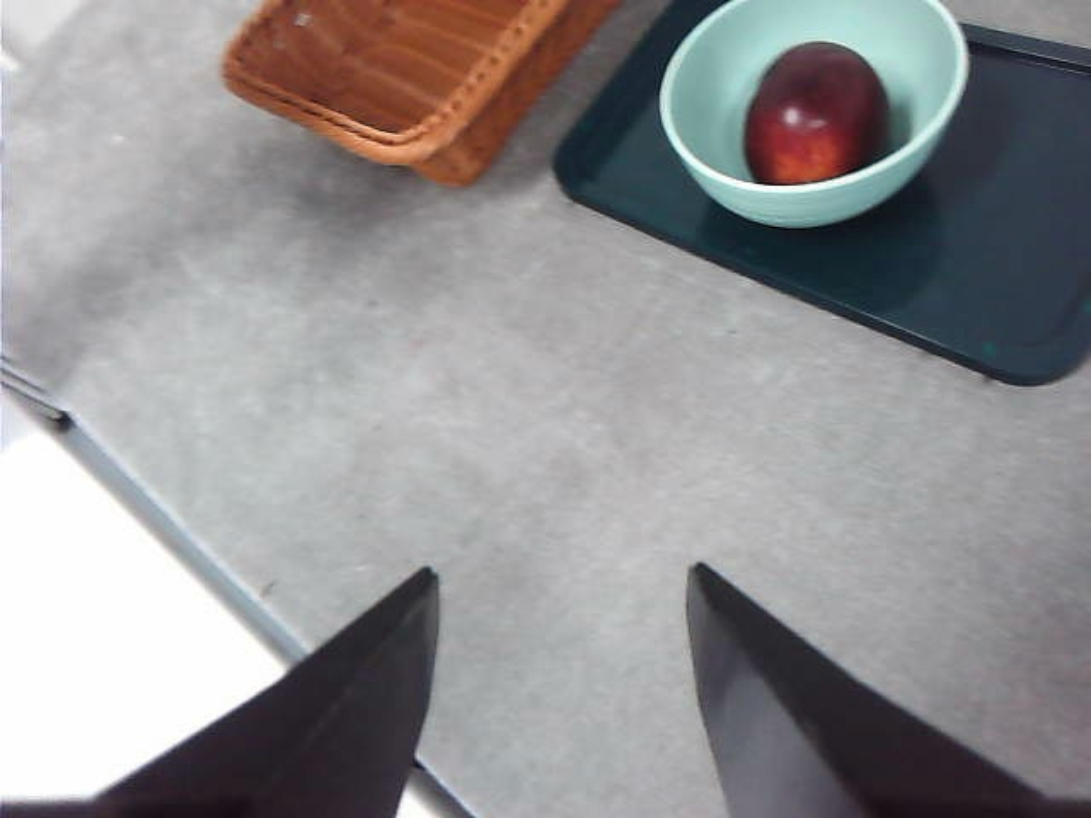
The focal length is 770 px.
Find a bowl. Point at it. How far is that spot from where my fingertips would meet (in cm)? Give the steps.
Where the fingertips would meet: pixel (565, 591), depth ≈ 12.3 cm
Bowl: pixel (716, 132), depth ≈ 36.5 cm
Ahead = object depth − fingertip depth = 36.5 − 12.3 = 24.2 cm
Right of the fingertips ≈ 7.4 cm
Down from the fingertips ≈ -16.0 cm
Straight-line distance = √(ahead² + right² + down²) = √(24.2² + 7.4² + (-16.0)²) = 29.9 cm
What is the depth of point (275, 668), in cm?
35.1
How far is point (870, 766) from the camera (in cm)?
7.0
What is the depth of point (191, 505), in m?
0.40
